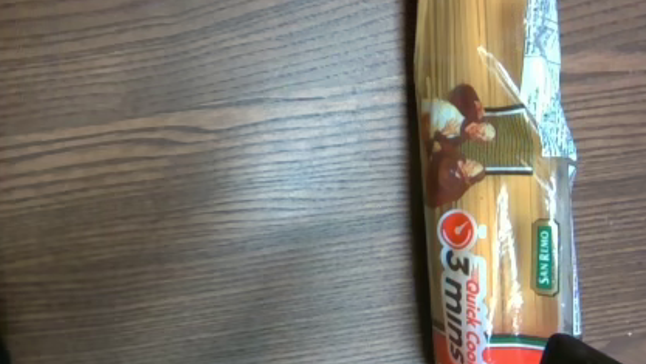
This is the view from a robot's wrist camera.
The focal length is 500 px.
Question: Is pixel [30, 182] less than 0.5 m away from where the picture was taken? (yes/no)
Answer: yes

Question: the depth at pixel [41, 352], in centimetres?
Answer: I'd estimate 24.8 cm.

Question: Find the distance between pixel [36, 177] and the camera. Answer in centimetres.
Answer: About 24.6 cm from the camera.

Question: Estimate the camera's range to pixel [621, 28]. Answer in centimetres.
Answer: Somewhere near 30.1 cm.

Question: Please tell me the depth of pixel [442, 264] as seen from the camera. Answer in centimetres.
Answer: Roughly 25.2 cm.

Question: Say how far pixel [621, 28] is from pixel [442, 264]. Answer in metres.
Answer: ~0.174 m

